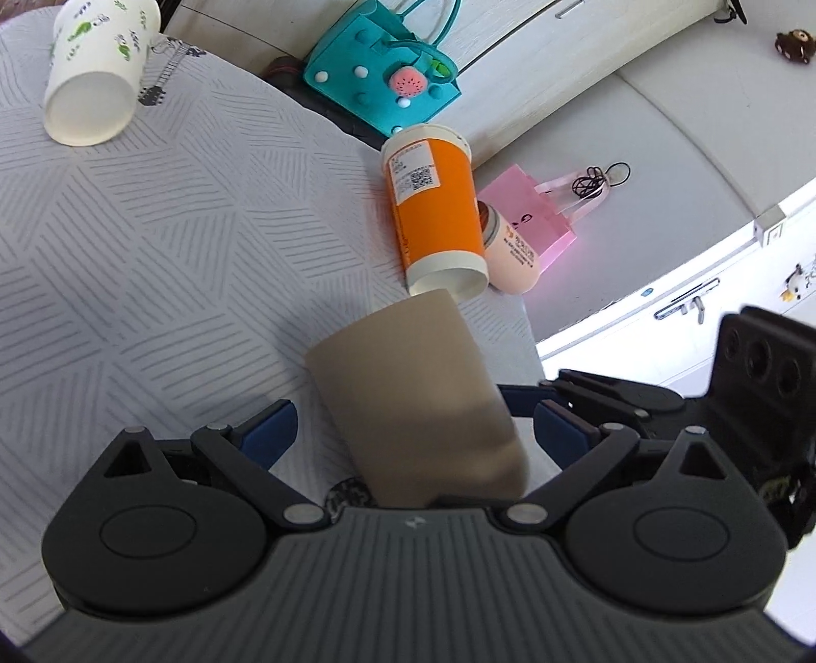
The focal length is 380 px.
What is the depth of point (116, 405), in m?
0.103
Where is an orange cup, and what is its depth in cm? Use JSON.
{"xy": [439, 214], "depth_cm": 25.8}
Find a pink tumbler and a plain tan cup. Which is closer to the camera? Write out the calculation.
Pink tumbler: at (510, 250), depth ≈ 35.0 cm
Plain tan cup: at (413, 393), depth ≈ 13.4 cm
Comparison: 13.4 < 35.0
Closer to the camera: plain tan cup
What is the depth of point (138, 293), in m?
0.128
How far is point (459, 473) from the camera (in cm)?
13.1
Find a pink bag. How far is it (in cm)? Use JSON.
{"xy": [531, 209], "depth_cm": 94.6}
